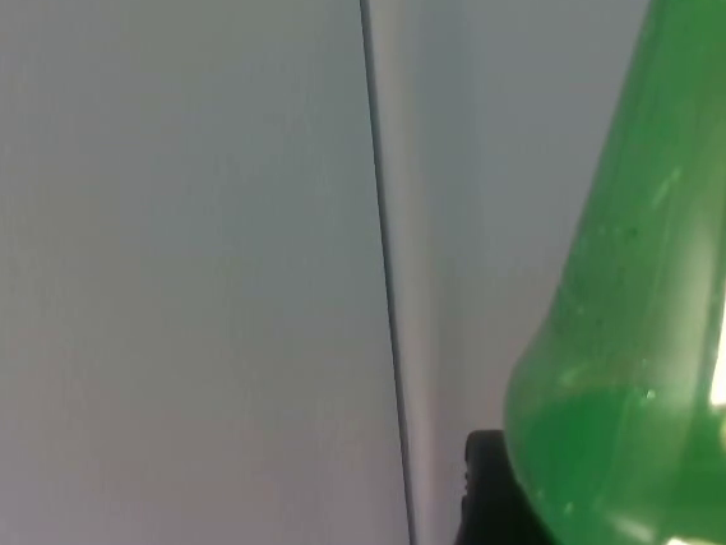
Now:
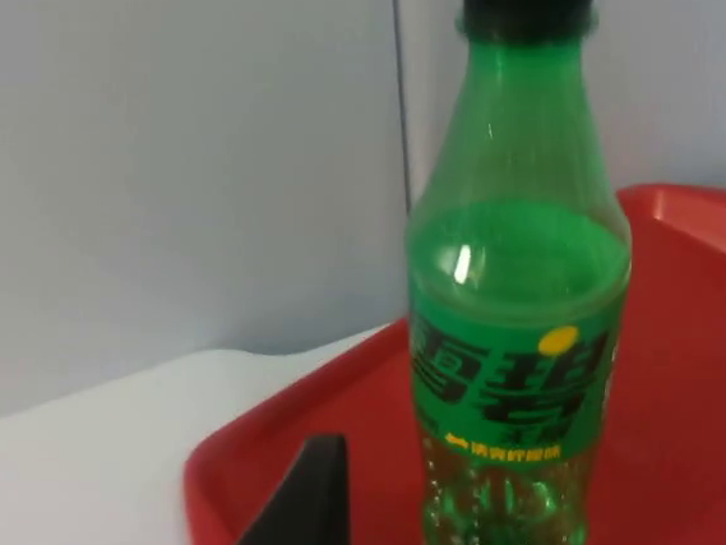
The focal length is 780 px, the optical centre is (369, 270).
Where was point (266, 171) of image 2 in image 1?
[178, 423]
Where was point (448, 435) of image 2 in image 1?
out of view
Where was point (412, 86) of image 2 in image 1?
[397, 296]
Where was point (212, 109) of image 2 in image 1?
[93, 325]
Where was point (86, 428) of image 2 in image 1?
out of view
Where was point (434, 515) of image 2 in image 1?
out of view
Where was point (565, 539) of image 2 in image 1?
out of view
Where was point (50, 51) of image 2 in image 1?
out of view
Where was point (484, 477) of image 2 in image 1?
out of view
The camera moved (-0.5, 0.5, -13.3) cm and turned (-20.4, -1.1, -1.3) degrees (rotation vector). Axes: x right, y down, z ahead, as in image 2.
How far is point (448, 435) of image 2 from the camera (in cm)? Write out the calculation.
In image 1: out of view, so can't triangulate
Depth by eye ≈ 24.7 cm
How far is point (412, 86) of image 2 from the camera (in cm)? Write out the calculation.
In image 1: (397, 296)
Lens distortion: small
Corrected for the turn = (397, 296) rotated by (20.4, 1.1, 1.3) degrees = (417, 10)
Disparity in y = 10 − 86 = -76 px
Pixels from centre = 10 − 270 = -260 px
Depth = (focal length × move down − pixels from centre × move ahead) / disparity = (780 × 0.5 − (-260) × (-13.3)) / (-76) = (390 − 3458) / (-76) = -3068 / (-76) = 40.4 cm
